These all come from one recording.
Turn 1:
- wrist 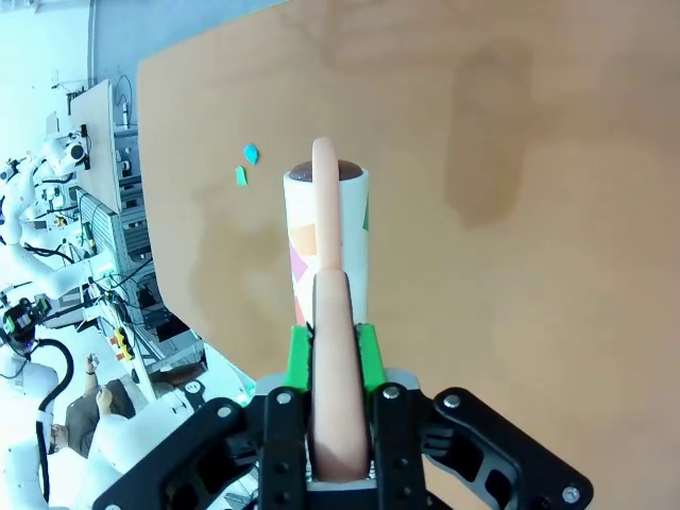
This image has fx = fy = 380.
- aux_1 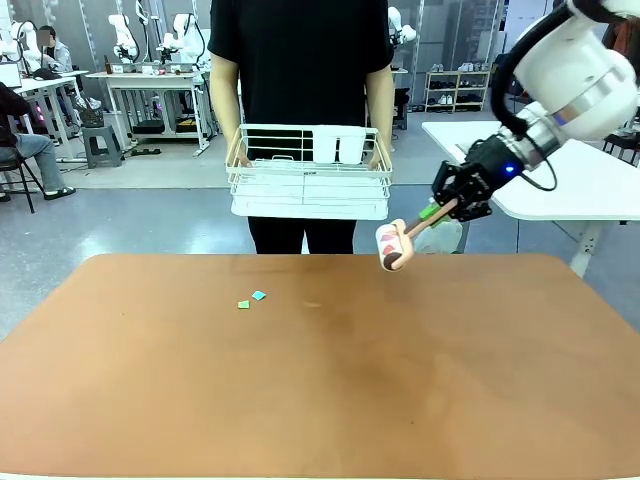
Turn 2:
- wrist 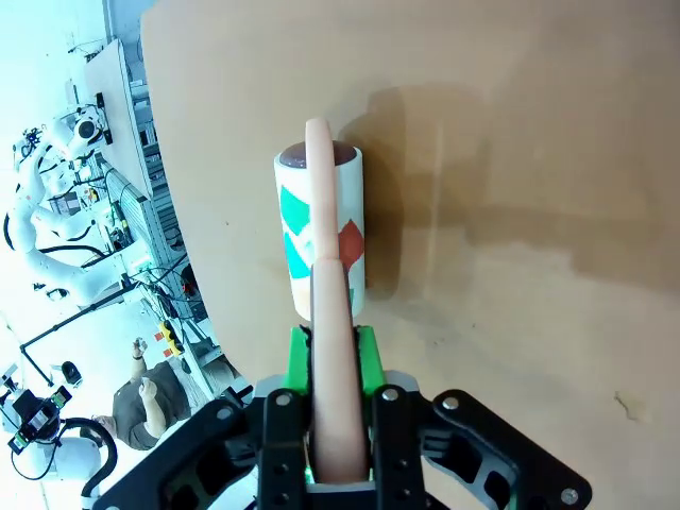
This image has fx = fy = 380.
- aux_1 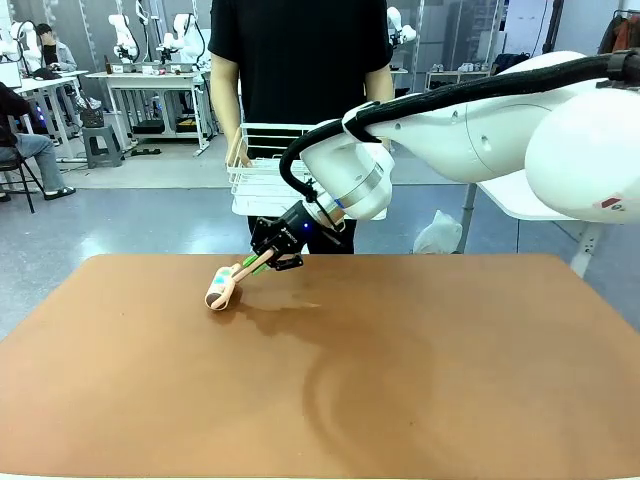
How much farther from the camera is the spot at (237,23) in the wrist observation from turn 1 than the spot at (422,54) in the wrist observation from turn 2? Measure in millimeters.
281 millimeters
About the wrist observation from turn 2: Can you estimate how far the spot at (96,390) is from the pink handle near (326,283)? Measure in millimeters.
3902 millimeters
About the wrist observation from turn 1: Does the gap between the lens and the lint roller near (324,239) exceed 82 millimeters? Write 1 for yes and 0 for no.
1
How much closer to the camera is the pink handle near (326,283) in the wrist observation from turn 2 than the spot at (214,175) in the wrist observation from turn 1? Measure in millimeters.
408 millimeters
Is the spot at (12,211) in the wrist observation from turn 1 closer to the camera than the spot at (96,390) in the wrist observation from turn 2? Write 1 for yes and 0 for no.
1
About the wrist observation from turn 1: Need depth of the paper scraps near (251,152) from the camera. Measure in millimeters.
477 millimeters
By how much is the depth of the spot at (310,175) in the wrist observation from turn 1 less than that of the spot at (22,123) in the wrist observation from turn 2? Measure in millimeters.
3052 millimeters
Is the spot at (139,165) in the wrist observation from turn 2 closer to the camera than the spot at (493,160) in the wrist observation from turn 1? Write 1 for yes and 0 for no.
0
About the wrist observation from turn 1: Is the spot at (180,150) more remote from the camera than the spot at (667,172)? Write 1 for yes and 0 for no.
1
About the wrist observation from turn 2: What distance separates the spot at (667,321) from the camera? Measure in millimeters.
112 millimeters
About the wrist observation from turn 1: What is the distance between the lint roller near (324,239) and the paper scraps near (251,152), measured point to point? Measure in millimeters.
350 millimeters
